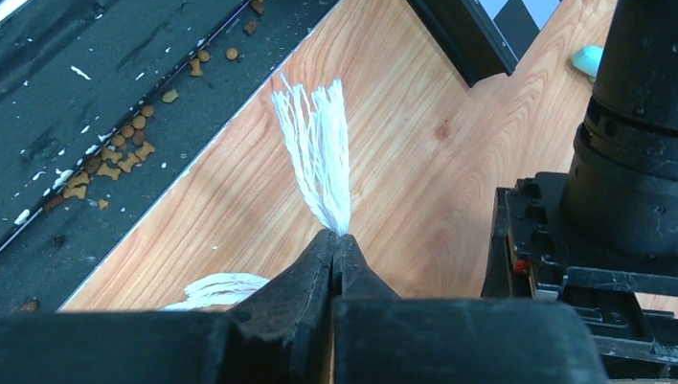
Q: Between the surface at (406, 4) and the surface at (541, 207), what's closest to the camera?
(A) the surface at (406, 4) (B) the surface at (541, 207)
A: B
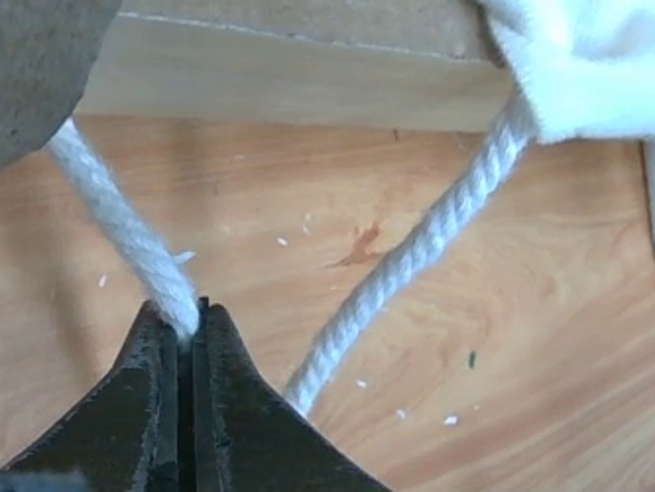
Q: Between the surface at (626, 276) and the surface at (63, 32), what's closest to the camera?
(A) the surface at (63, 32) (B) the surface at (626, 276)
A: A
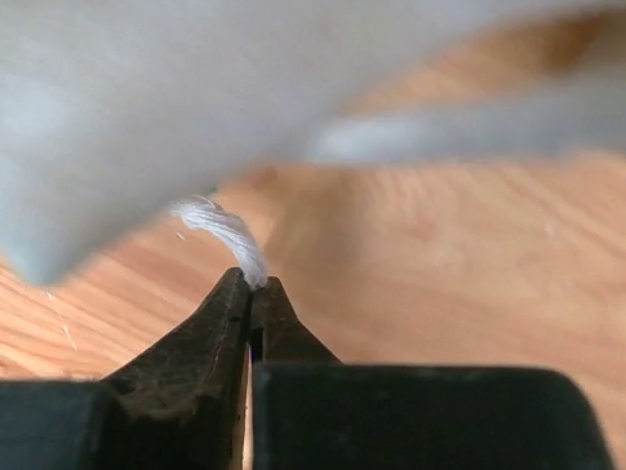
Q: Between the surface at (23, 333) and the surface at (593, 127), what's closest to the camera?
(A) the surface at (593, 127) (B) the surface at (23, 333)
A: A
